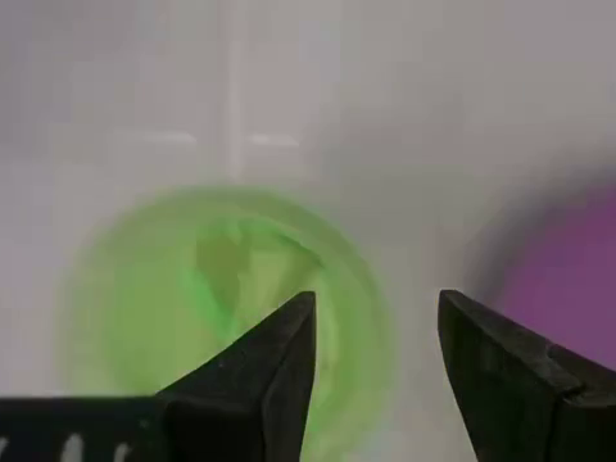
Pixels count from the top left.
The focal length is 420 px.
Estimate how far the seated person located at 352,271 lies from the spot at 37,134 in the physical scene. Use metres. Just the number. not visible
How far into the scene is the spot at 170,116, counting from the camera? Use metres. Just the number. 0.179
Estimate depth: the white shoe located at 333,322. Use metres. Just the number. no white shoe in view
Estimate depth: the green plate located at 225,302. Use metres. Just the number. 0.189
